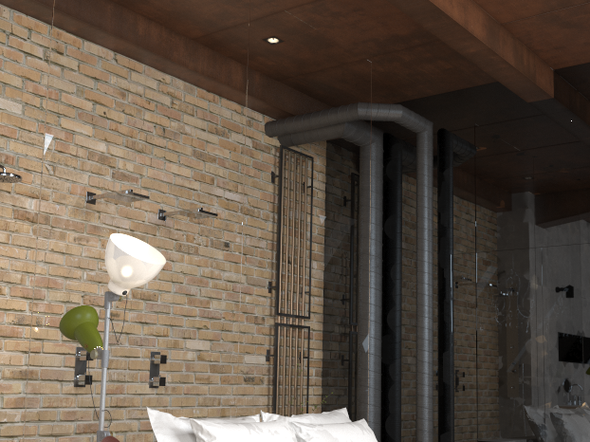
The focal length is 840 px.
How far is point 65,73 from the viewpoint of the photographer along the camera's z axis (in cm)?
409

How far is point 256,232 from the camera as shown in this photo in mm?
5111

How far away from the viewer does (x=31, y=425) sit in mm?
3728

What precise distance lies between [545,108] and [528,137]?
0.25 meters

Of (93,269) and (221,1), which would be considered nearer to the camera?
(93,269)

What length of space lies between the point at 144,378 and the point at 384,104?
123 inches

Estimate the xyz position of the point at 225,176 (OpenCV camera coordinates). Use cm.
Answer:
(-41, -26, 493)

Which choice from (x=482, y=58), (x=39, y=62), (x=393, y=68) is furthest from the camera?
(x=393, y=68)

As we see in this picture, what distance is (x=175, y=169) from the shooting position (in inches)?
182

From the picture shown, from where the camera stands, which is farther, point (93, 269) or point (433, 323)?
point (433, 323)

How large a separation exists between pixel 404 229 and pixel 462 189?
0.60 metres

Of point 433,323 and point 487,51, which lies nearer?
point 487,51

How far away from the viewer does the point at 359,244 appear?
6011mm

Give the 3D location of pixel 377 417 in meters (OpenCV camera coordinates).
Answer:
(0.66, 1.58, 6.66)

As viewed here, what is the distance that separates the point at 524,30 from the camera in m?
5.77

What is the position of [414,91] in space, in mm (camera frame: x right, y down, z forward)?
(993, -1068, 6991)

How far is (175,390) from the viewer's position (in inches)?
175

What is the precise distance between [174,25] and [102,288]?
156 cm

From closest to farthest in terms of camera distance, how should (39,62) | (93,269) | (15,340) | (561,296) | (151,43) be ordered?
1. (93,269)
2. (151,43)
3. (15,340)
4. (39,62)
5. (561,296)

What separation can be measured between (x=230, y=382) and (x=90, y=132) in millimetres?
1618

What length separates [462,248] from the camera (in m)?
6.66

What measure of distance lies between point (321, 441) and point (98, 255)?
5.10 feet

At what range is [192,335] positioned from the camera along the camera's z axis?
4.58 metres
